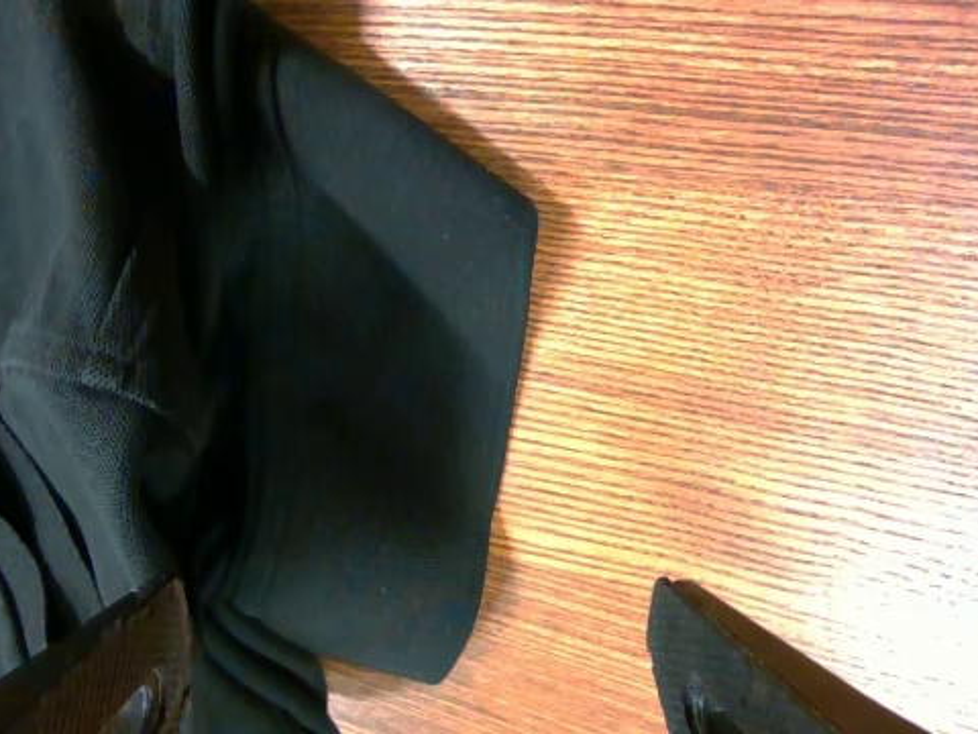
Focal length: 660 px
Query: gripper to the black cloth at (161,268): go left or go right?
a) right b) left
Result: b)
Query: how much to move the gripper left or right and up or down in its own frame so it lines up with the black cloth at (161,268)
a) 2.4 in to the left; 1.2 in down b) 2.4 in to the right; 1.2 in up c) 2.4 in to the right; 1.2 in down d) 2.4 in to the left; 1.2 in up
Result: d)
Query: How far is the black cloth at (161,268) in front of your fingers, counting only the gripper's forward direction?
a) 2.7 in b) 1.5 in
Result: a)
